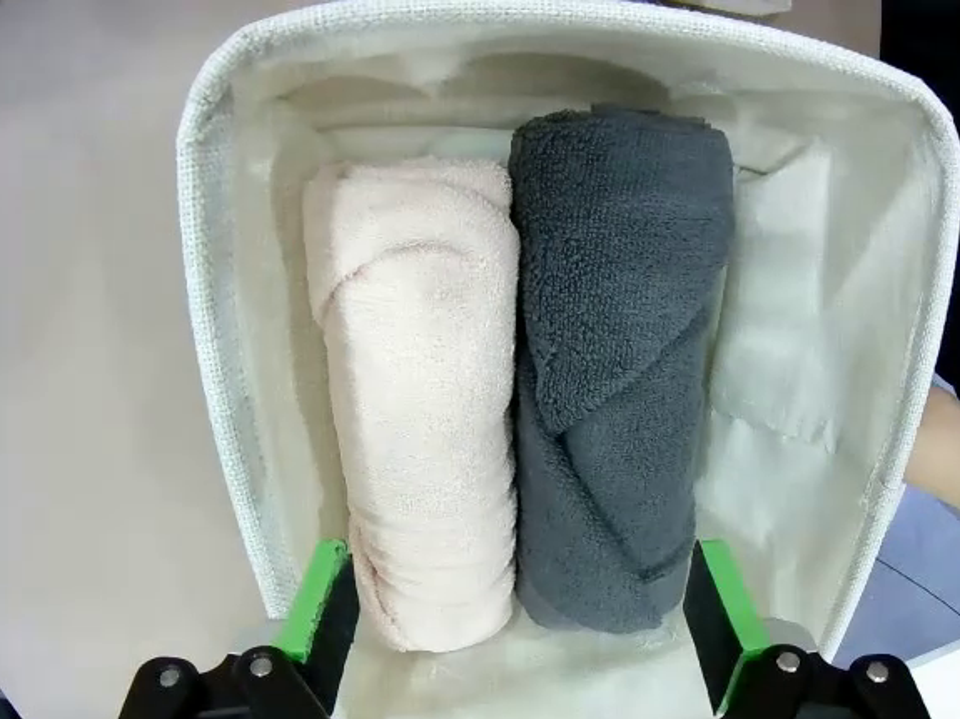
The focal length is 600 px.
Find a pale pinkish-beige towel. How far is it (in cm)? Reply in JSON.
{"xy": [419, 401], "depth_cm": 19.0}
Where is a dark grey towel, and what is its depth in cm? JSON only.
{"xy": [620, 367], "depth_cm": 20.1}
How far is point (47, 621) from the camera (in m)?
0.284
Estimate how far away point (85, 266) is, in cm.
21.3
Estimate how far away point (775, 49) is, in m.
0.127
